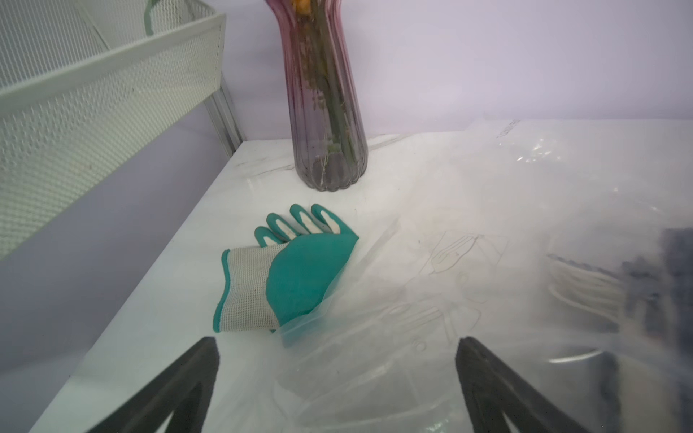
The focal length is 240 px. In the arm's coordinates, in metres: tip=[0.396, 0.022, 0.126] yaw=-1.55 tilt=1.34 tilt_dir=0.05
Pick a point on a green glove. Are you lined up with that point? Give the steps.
Green glove: at (300, 270)
Going straight down, the gripper lands at: (361, 417)
Offset right in the image ≈ -0.050 m
Offset up in the image ≈ 0.101 m
Image right, in the arm's axes = (cos(yaw), sin(yaw)) = (cos(-1.55), sin(-1.55)) = (0.021, -1.000)
Image up, in the arm's axes = (-sin(yaw), cos(yaw)) = (1.000, 0.021)
Move = offset right · image right + offset up · image up = -0.050 · (0.021, -1.000) + 0.101 · (1.000, 0.021) = (0.100, 0.052) m
Target = tip + move = (0.396, 0.022) + (0.100, 0.052) = (0.496, 0.074) m
Distance to move = √(0.100² + 0.052²) = 0.113 m
Lined up (within 0.02 m)? 0.113 ≥ 0.02, so no
